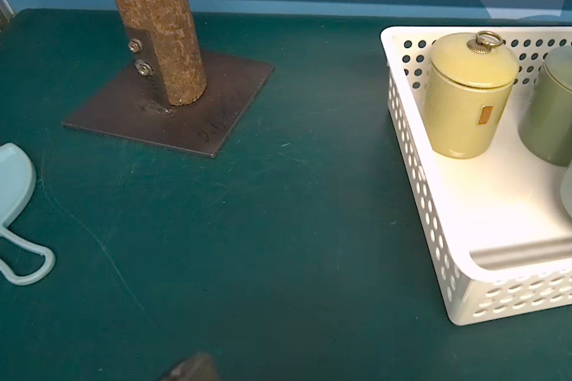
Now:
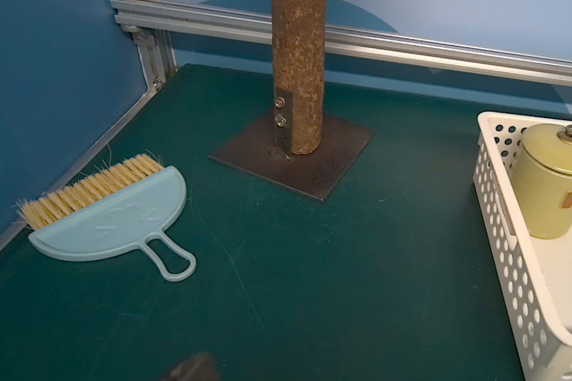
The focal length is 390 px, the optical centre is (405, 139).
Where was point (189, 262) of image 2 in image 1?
[45, 258]
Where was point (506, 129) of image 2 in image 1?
[415, 45]
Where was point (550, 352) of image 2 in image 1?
[463, 286]
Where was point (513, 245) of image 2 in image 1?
[423, 175]
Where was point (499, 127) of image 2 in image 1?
[408, 43]
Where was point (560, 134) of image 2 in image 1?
[470, 43]
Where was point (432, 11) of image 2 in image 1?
out of view
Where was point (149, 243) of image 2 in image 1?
out of view
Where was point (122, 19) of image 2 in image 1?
out of view
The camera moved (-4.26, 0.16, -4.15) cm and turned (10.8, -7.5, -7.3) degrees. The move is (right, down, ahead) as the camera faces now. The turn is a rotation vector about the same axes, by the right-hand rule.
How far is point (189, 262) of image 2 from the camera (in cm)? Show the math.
Match in image 1: (45, 258)
Lens distortion: small, but non-square pixels can throw off triangulation
Depth ≈ 31.8 cm
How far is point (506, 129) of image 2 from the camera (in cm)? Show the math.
Match in image 1: (415, 45)
Lens distortion: small, but non-square pixels can throw off triangulation
Depth ≈ 43.0 cm
